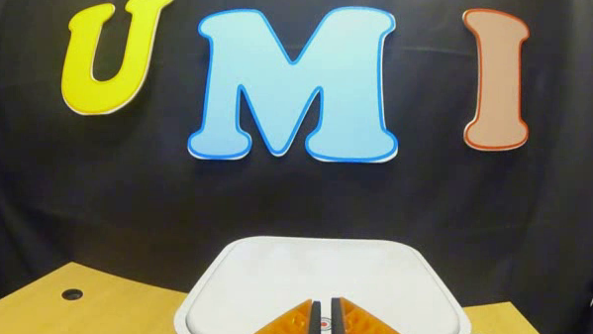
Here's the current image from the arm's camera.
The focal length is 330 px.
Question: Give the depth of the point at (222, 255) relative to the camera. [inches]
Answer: 11.6 inches

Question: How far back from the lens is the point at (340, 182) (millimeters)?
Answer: 506 millimeters

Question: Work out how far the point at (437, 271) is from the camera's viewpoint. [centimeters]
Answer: 55.4 centimeters

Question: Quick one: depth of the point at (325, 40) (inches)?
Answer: 18.4 inches

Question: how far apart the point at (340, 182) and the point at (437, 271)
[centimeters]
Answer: 29.8 centimeters

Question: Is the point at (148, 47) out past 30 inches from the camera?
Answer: no

